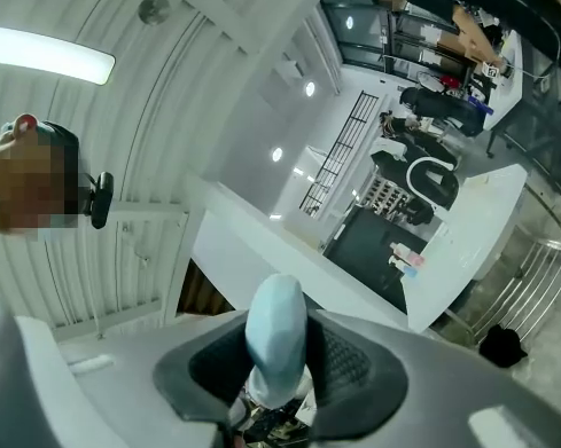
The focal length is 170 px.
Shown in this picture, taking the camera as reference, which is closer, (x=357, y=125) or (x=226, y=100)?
(x=226, y=100)

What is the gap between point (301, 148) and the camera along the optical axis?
22.530 ft

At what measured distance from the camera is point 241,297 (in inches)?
67.17

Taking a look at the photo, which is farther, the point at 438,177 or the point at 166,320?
the point at 166,320

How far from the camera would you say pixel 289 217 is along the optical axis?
8.427 feet

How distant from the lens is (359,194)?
6.252m

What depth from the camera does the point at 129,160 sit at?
1.166 m

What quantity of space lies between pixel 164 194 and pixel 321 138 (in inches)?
252.56

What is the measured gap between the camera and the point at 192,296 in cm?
262.0

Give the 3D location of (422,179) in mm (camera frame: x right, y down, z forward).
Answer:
(1225, -386, 1222)

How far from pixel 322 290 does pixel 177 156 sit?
176.5cm

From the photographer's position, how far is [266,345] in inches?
3.08

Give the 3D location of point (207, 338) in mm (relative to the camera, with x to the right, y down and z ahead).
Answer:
(-32, 51, 65)

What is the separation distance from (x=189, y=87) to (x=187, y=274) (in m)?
2.344

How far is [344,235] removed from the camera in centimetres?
125.7

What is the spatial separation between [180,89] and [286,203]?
6.329 metres

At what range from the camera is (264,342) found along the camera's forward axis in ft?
0.259

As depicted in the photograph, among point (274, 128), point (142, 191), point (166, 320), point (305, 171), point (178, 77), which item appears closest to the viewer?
point (178, 77)

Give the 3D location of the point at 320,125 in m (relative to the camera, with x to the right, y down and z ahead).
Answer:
(1.632, -4.019, 6.400)

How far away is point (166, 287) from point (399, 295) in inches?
103.03

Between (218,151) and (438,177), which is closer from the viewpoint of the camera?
(438,177)

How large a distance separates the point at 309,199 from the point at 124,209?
249.55 inches

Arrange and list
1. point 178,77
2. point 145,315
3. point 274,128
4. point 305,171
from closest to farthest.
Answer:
1. point 178,77
2. point 145,315
3. point 274,128
4. point 305,171
